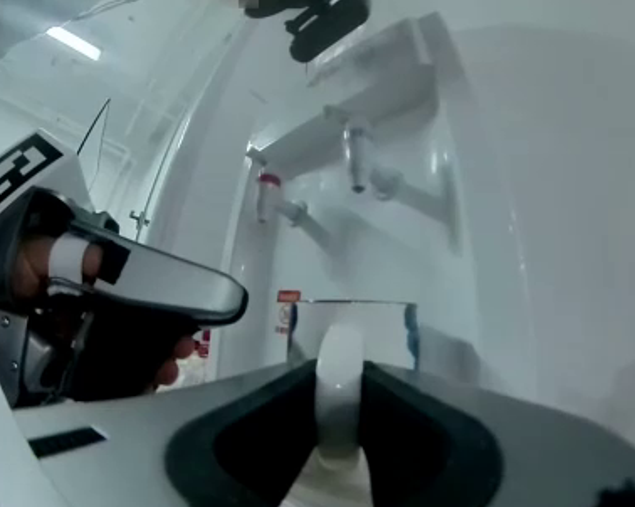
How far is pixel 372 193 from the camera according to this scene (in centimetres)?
20.9

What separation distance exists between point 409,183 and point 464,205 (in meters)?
0.05

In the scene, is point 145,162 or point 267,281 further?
point 145,162

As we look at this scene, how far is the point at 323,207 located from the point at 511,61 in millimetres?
235

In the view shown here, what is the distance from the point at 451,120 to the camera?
0.491 feet

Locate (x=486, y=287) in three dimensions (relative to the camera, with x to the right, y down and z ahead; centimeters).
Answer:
(9.6, 2.1, 12.8)

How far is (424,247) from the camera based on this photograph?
16.7 cm

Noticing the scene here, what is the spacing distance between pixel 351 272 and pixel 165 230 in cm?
62.5

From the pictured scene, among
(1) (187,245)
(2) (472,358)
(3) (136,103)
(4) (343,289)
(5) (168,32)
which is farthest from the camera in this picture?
(3) (136,103)

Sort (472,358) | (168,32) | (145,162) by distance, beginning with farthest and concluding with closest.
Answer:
1. (145,162)
2. (168,32)
3. (472,358)

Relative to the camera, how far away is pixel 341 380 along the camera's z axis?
0.304ft

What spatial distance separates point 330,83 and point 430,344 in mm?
268

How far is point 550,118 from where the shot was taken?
0.430 ft

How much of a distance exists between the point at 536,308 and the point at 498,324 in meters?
0.03

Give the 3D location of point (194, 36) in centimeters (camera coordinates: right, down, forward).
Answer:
(-146.9, -242.4, 217.5)

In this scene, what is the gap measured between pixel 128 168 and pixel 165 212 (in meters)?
4.04

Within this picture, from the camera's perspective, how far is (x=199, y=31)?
2.13 meters

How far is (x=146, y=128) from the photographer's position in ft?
10.63

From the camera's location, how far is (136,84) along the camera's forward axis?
2634mm

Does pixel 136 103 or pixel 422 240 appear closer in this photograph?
pixel 422 240

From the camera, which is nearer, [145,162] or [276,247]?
[276,247]

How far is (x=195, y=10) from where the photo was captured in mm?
1932

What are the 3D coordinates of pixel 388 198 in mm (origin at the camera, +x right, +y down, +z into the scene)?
(57, -44, 195)
